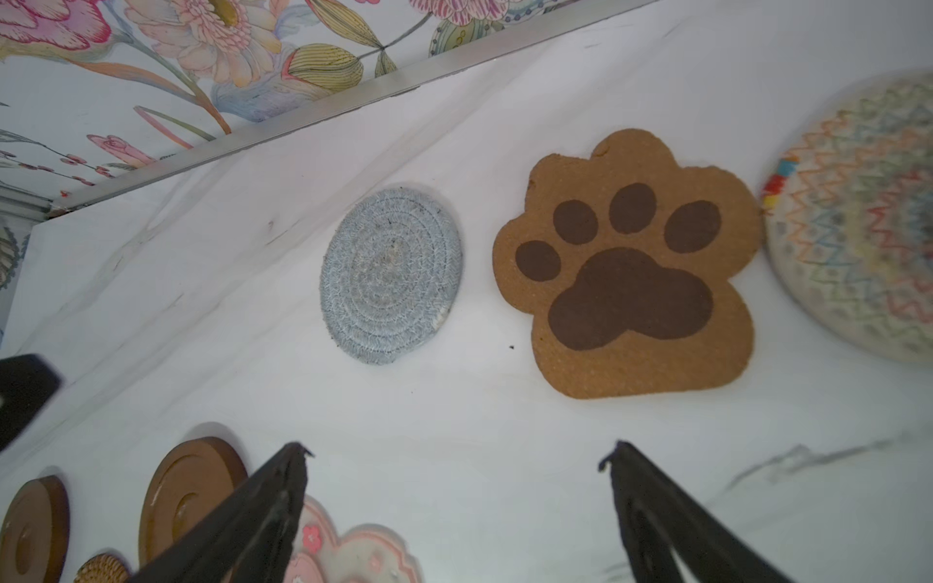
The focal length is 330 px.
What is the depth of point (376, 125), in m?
0.246
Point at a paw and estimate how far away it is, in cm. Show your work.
Location: (627, 246)
Edges: (617, 132), (639, 392)
Apparent span = sqrt((639 - 617)^2 + (392 - 132)^2) = 261 px
Actual span: about 12.1 cm
Depth = focal length * actual span / apparent span = 330 * 12.1 / 261 = 15.3 cm
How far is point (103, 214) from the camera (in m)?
0.397
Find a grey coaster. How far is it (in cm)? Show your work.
Location: (393, 260)
Edges: (355, 357), (424, 194)
Apparent span = sqrt((424 - 355)^2 + (357 - 194)^2) = 177 px
Actual span: about 10.9 cm
Depth = focal length * actual span / apparent span = 330 * 10.9 / 177 = 20.3 cm
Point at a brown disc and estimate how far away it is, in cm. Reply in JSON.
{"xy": [199, 474], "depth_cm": 23.6}
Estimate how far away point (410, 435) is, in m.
0.189
